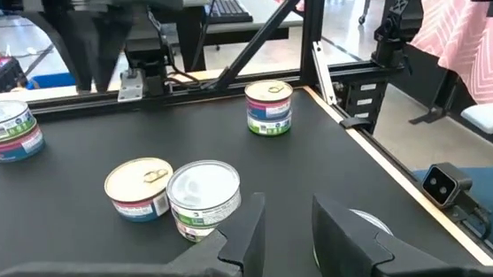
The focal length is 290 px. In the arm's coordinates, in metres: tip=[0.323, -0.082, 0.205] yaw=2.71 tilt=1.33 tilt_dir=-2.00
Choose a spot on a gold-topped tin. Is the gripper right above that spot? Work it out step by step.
Gold-topped tin: pixel (138, 186)
Going straight down, the gripper lands: below the image
Gap right in the image ≈ -0.169 m
Gap up in the image ≈ 0.204 m
Image right, in the arm's axes = (cos(yaw), sin(yaw)) = (cos(2.71), sin(2.71)) = (-0.908, 0.418)
Image up, in the arm's axes = (-sin(yaw), cos(yaw)) = (-0.418, -0.908)
Move = gap right × image right + gap up × image up = -0.169 × (-0.908, 0.418) + 0.204 × (-0.418, -0.908) = (0.068, -0.256) m
Goal = tip + move = (0.323, -0.082) + (0.068, -0.256) = (0.391, -0.338) m
Distance to move = √(0.068² + (-0.256)²) = 0.265 m
Lined up (within 0.02 m)? 0.265 ≥ 0.02, so no
